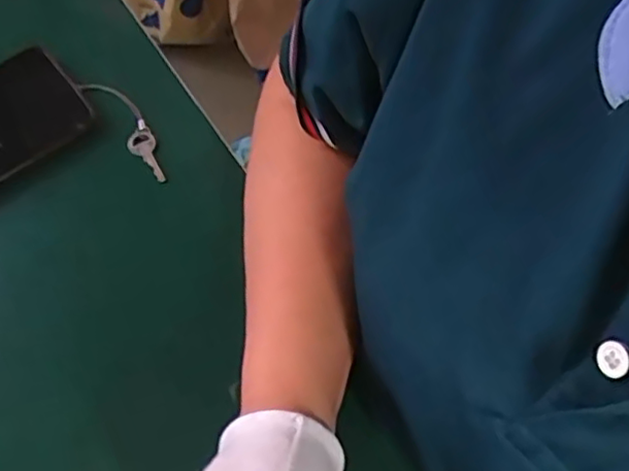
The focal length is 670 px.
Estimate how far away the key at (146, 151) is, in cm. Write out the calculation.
Opposite edges: (133, 131), (166, 181)
Real span ≈ 3.8 cm
Span in the image = √((166 − 133)² + (181 − 131)²) = 60 px
Depth = focal length × real span / span in the image = 670 × 3.8 / 60 = 42.4 cm
